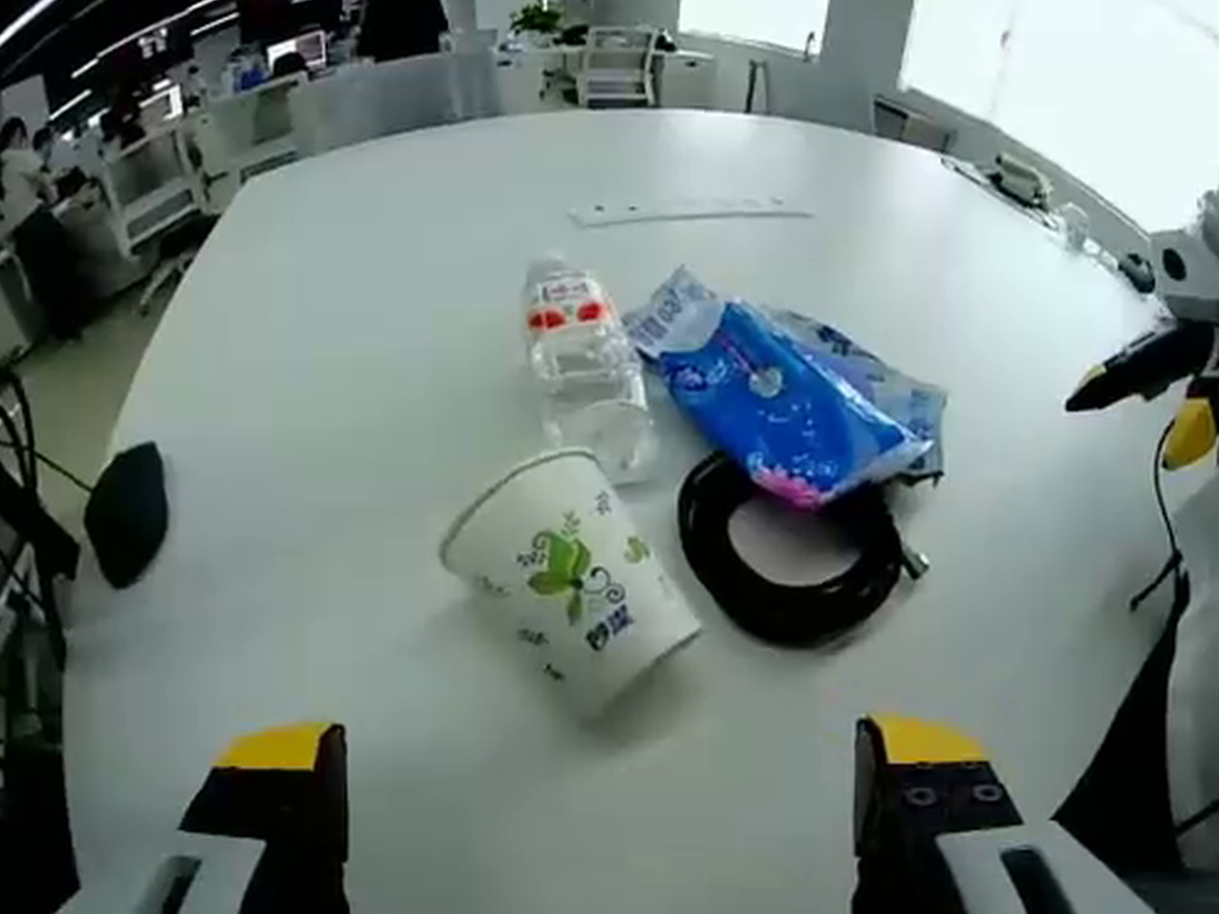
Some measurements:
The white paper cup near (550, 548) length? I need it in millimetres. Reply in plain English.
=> Taking its longest dimension, the white paper cup near (550, 548) measures about 80 millimetres.
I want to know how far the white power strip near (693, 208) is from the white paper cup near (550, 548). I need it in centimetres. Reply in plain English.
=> From the white power strip near (693, 208) to the white paper cup near (550, 548) it is 47.8 centimetres.
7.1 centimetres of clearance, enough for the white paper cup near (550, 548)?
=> yes
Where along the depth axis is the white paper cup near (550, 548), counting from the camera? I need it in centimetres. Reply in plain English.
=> The white paper cup near (550, 548) appears at a camera distance of 16.6 centimetres.
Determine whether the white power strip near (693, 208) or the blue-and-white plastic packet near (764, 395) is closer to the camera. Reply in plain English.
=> Between the white power strip near (693, 208) and the blue-and-white plastic packet near (764, 395), the one that comes first in depth is the blue-and-white plastic packet.
